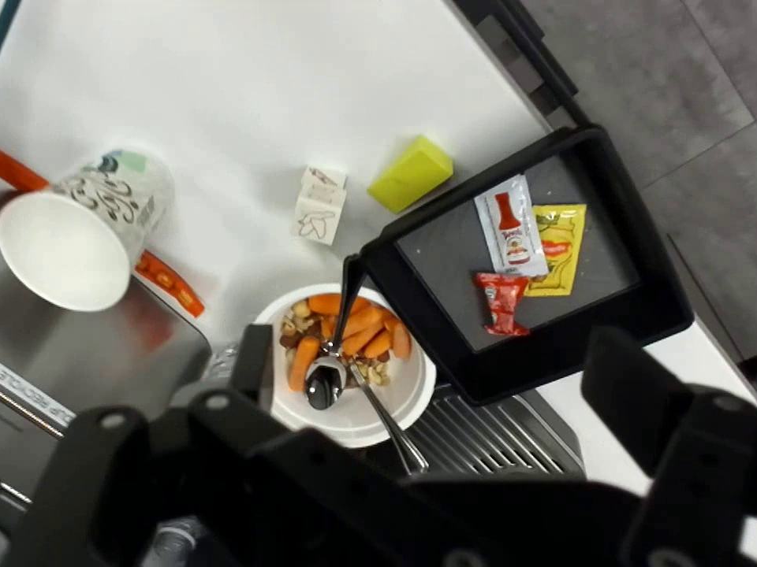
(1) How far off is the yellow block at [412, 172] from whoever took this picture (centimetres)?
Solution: 40.7 centimetres
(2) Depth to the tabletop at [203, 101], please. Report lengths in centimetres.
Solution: 42.2 centimetres
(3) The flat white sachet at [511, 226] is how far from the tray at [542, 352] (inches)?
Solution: 4.3 inches
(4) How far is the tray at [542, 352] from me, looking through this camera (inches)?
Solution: 17.8 inches
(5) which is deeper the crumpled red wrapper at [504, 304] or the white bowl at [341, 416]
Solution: the white bowl
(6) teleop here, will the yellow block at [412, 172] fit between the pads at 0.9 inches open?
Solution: no
